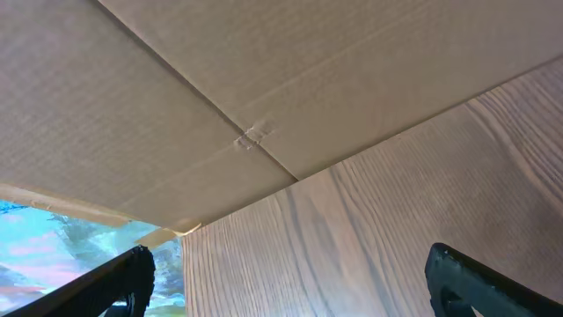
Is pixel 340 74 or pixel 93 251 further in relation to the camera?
pixel 93 251

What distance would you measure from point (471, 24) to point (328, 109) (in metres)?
0.149

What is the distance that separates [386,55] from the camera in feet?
0.836

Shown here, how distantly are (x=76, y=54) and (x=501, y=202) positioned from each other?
1.312ft

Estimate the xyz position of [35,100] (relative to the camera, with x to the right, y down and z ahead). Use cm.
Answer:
(-18.1, -4.3, 20.7)

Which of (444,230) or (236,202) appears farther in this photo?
(236,202)

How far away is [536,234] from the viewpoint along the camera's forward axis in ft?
0.906

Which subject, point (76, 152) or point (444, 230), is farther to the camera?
point (444, 230)

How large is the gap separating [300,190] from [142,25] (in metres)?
0.275

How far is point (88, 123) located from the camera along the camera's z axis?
234mm

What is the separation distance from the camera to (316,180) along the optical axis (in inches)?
15.42

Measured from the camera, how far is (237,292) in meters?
0.370

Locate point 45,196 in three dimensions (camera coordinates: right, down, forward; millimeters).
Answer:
(-253, 40, 300)

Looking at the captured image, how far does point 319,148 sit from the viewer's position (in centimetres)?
35.1

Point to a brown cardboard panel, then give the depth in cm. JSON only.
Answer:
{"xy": [221, 98], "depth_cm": 24.5}

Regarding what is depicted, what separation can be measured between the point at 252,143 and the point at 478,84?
10.83 inches

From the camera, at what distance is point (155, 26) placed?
18.3 cm

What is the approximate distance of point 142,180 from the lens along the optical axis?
1.044ft
